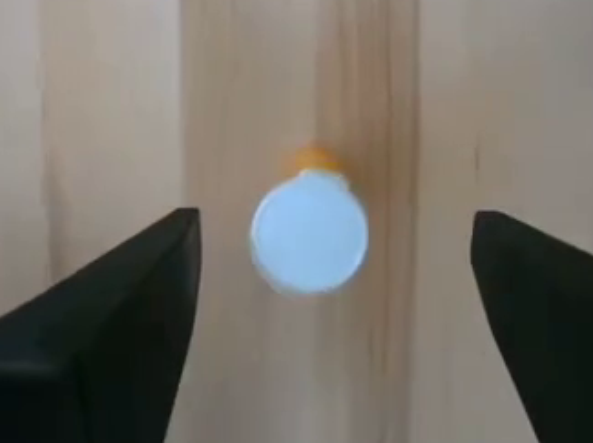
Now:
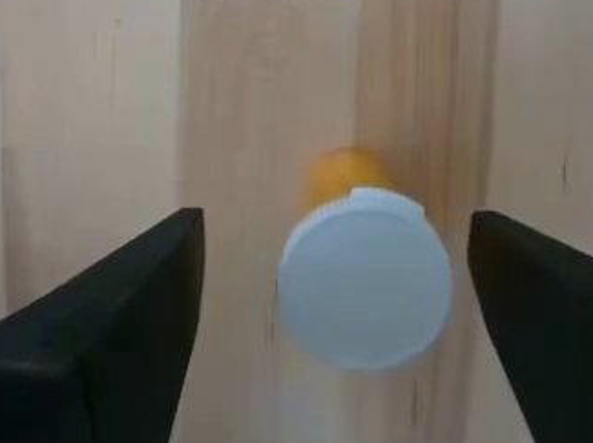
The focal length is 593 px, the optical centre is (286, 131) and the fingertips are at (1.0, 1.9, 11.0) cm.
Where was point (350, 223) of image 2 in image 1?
[297, 194]
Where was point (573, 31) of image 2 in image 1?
[478, 50]
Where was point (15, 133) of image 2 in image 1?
[54, 139]
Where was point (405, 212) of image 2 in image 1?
[336, 184]
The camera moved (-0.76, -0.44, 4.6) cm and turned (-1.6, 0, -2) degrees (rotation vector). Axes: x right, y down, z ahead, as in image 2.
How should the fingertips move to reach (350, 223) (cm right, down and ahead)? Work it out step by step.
Same point in image 1: (297, 194)
Lens distortion: small
With the camera's turn undone = (297, 194) rotated by (1.6, 0, 2) degrees = (295, 178)
Parallax in x = 295 - 350 = -55 px
Pixels from centre = 295 - 286 = 9 px
Depth = (focal length * move right - pixels from centre * move ahead) / parallax = (593 * (-0.76) - 9 * 4.6) / (-55) = (-450.68 - 41.4) / (-55) = -492.08 / (-55) = 8.9 cm
Right of the camera = (x - centre x) * depth / focal length = (350 - 286) * 8.9 / 593 = 1.0 cm
Down from the camera = (y - centre y) * depth / focal length = (223 - 131) * 8.9 / 593 = 1.4 cm
From the fingertips = (right, down, depth) - fingertips = (1.0, 1.4, 8.9) - (1.0, 1.9, 11.0) = (0.0, -0.5, -2.1) cm
Would the fingertips close on that exact spot? maybe
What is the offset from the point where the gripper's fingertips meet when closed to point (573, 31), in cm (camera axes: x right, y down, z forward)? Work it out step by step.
Same point in image 1: (478, 50)
Lens distortion: small
With the camera's turn undone = (478, 50) rotated by (1.6, 0, 2) degrees = (482, 40)
Parallax in x = 482 - 573 = -91 px
Pixels from centre = 482 - 286 = 196 px
Depth = (focal length * move right - pixels from centre * move ahead) / parallax = (593 * (-0.76) - 196 * 4.6) / (-91) = (-450.68 - 901.6) / (-91) = -1352.28 / (-91) = 14.9 cm
Right of the camera = (x - centre x) * depth / focal length = (573 - 286) * 14.9 / 593 = 7.2 cm
Down from the camera = (y - centre y) * depth / focal length = (31 - 131) * 14.9 / 593 = -2.5 cm
From the fingertips = (right, down, depth) - fingertips = (7.2, -2.5, 14.9) - (1.0, 1.9, 11.0) = (6.2, -4.4, 3.9) cm
Would the fingertips close on that exact spot? no
